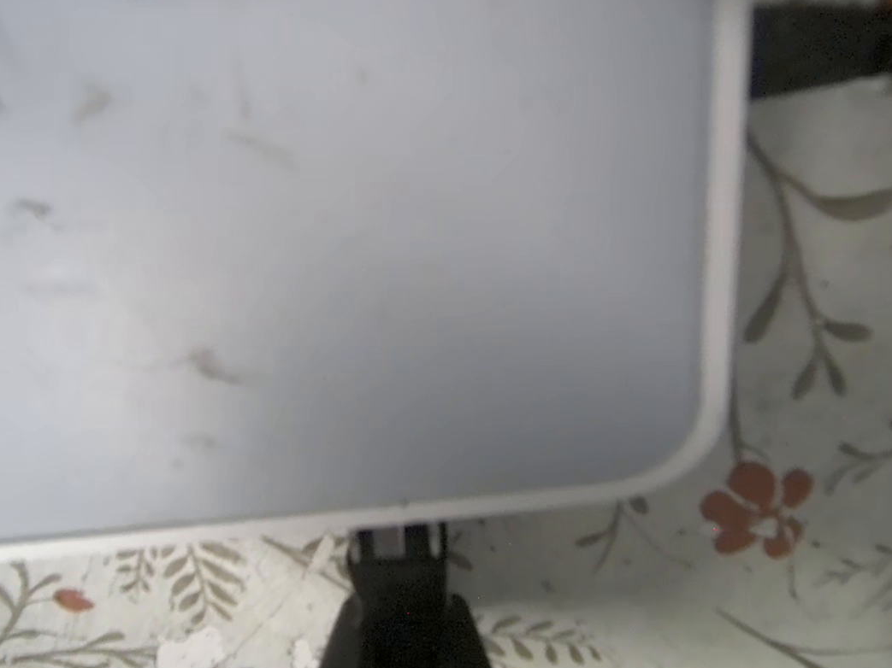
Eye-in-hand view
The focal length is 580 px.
### How much should the claw move across and up or down to aim at the black plug near (840,49)?
Right: 52 mm; up: 82 mm.

### How much should the claw move across and up or down to aim at the white switch near (238,200)?
Left: 16 mm; up: 70 mm.

### Give the along-axis distance from the fingertip plane to the black plug near (840,49).
11 mm.

